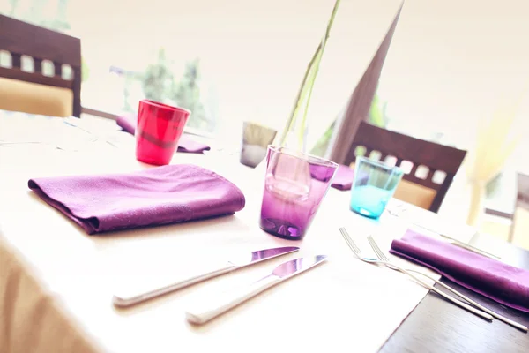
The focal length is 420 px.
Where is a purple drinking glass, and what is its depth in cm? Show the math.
Position in the image: (293, 191)
Edge pixels: (279, 236), (304, 153)
Size in pixels = √((304 - 279)² + (236 - 153)²) = 87 px
True size ≈ 8.9 cm
Distance = focal length × true size / size in pixels = 420 × 8.9 / 87 = 43.0 cm
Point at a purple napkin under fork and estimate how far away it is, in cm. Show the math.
Position in the image: (139, 198)
Edge pixels: (37, 194), (243, 196)
Size in pixels = √((243 - 37)² + (196 - 194)²) = 206 px
True size ≈ 19.6 cm
Distance = focal length × true size / size in pixels = 420 × 19.6 / 206 = 40.0 cm
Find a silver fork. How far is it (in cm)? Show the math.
Position in the image: (413, 276)
Edge pixels: (339, 230), (491, 320)
Size in pixels = √((491 - 339)² + (320 - 230)²) = 177 px
True size ≈ 19.3 cm
Distance = focal length × true size / size in pixels = 420 × 19.3 / 177 = 45.8 cm
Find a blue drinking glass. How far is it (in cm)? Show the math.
Position in the image: (373, 186)
Edge pixels: (363, 214), (381, 162)
Size in pixels = √((381 - 363)² + (214 - 162)²) = 55 px
True size ≈ 8.2 cm
Distance = focal length × true size / size in pixels = 420 × 8.2 / 55 = 62.6 cm
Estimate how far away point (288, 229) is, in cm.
44.4
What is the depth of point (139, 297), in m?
0.275
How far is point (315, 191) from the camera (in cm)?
43.3
